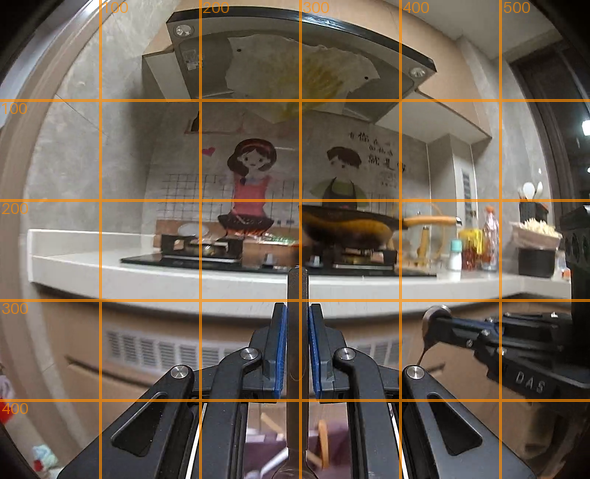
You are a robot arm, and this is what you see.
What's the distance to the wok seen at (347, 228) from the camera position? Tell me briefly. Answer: Looks like 22.2 inches.
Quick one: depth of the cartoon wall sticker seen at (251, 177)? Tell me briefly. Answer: I'd say 34.4 inches.
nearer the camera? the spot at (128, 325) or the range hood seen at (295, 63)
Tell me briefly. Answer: The spot at (128, 325) is closer to the camera.
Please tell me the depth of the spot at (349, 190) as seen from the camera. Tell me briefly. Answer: The depth is 37.7 inches.
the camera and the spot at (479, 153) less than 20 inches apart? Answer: no
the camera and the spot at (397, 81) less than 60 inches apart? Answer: yes
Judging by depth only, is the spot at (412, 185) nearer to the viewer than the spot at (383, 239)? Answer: no
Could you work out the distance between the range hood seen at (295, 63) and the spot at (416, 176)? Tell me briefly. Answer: Roughly 32.4 inches.
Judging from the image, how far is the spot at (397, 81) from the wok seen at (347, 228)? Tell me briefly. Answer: About 24.6 inches, straight-line.
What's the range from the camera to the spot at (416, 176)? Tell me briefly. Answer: I'd say 40.6 inches.
